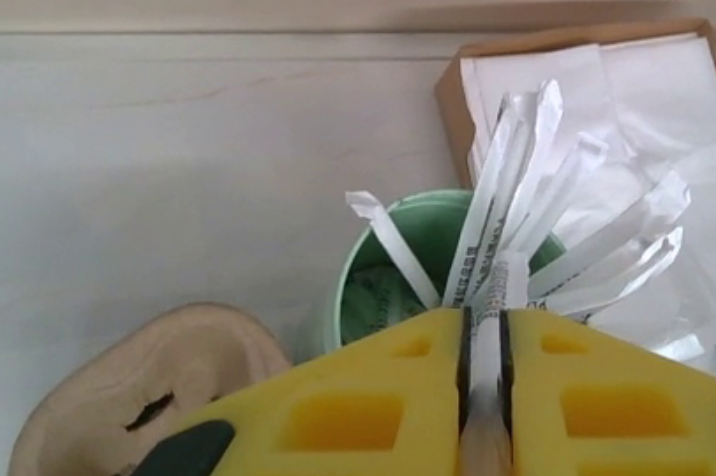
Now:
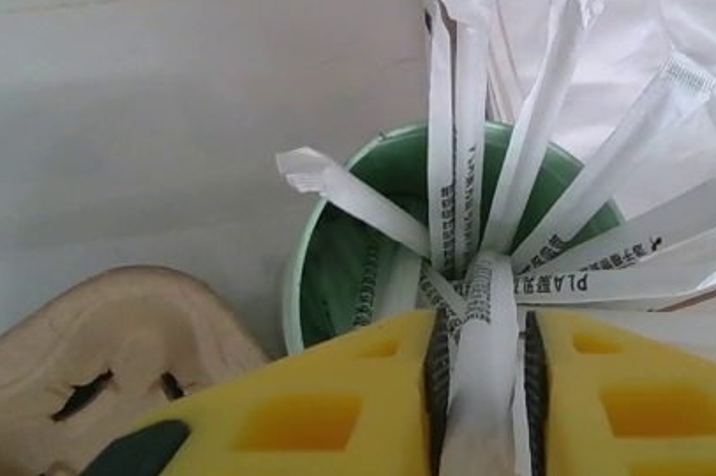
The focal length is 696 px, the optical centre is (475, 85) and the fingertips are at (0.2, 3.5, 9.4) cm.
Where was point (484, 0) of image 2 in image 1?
[473, 106]
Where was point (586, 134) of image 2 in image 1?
[562, 216]
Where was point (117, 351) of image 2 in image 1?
[178, 376]
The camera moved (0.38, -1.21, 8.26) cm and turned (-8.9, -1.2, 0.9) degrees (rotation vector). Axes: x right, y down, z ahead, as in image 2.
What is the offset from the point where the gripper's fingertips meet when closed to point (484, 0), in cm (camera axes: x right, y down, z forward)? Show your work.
In image 1: (473, 106)
Lens distortion: small
Without the rotation = (473, 106) rotated by (8.9, 1.2, -0.9) degrees = (487, -3)
Parallax in x = 487 − 484 = 3 px, too small to triangulate
Depth ≈ 16.2 cm
Right of the camera = (x − centre x) × depth ÷ focal length = (484 − 475) × 16.2 ÷ 696 = 0.2 cm
Down from the camera = (y − centre y) × depth ÷ focal length = (0 − 85) × 16.2 ÷ 696 = -2.0 cm
Offset = (right, down, depth) − fingertips = (0.2, -2.0, 16.2) − (0.2, 3.5, 9.4) = (0.0, -5.5, 6.8) cm
Between the fingers? no
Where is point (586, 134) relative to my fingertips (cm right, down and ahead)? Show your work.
In image 1: (562, 216)
Lens distortion: small
Without the rotation = (562, 216) rotated by (8.9, 1.2, -0.9) degrees = (576, 105)
Parallax in y = 105 − 134 = -29 px
Pixels from centre = 105 − 85 = 20 px
Depth = (focal length × move down − pixels from centre × move ahead) ÷ parallax = (696 × (-1.21) − 20 × 8.26) ÷ (-29) = (-842.16 − 165.2) ÷ (-29) = -1007.36 ÷ (-29) = 34.7 cm
Right of the camera = (x − centre x) × depth ÷ focal length = (586 − 475) × 34.7 ÷ 696 = 5.5 cm
Down from the camera = (y − centre y) × depth ÷ focal length = (134 − 85) × 34.7 ÷ 696 = 2.4 cm
Offset = (right, down, depth) − fingertips = (5.5, 2.4, 34.7) − (0.2, 3.5, 9.4) = (5.3, -1.1, 25.3) cm
Between the fingers? no
